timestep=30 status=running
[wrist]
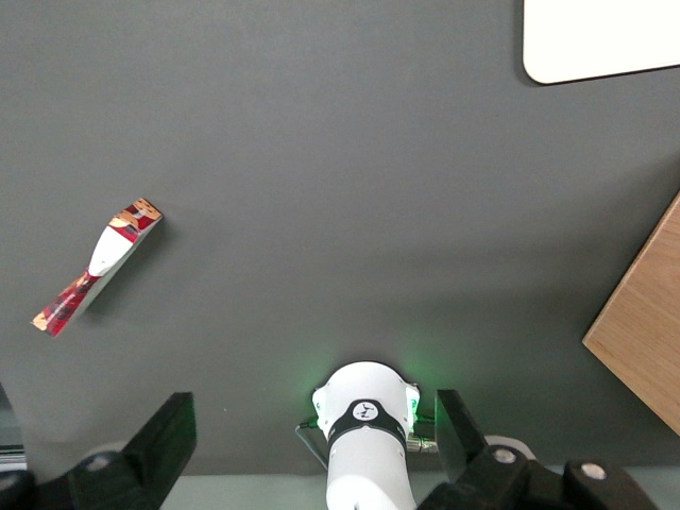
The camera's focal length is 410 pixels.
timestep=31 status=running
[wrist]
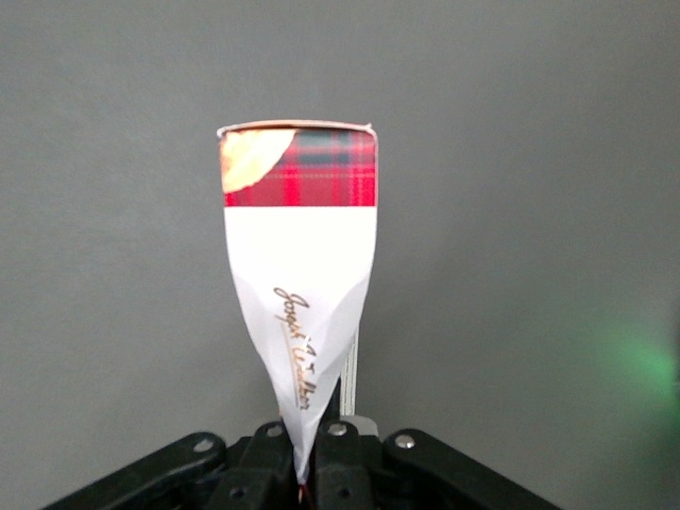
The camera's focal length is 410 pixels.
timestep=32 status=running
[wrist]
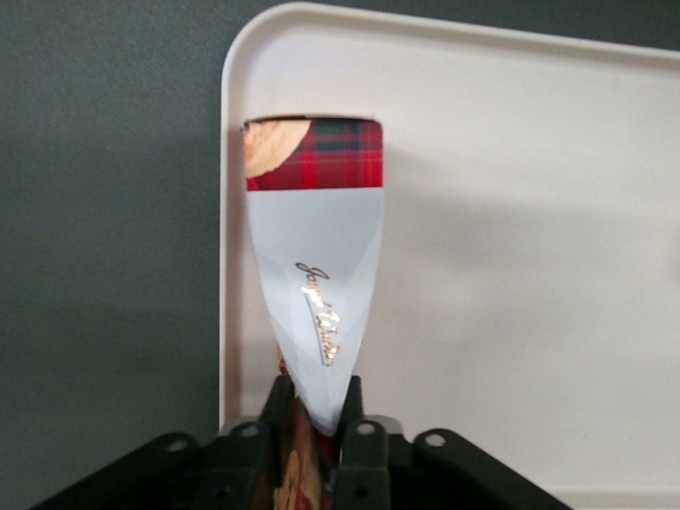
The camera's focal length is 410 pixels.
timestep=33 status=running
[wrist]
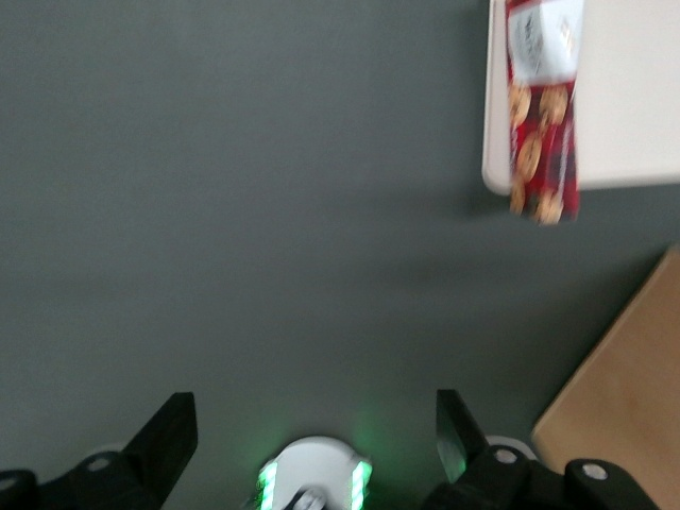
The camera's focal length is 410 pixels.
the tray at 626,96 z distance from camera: 48.5 cm
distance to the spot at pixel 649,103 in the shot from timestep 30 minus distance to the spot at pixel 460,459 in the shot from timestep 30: 43.3 cm
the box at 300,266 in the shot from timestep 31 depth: 10.4 cm
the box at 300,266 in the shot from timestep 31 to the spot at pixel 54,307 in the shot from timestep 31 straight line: 28.6 cm
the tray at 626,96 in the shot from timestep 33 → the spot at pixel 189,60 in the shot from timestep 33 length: 51.4 cm
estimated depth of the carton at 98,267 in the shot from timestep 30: 57.5 cm
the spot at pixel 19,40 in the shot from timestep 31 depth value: 28.5 cm
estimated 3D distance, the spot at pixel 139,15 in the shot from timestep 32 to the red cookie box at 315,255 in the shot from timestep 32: 14.5 cm
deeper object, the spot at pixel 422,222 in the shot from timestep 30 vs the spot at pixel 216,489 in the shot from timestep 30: the spot at pixel 216,489 in the shot from timestep 30
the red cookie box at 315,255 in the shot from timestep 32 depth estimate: 12.2 cm
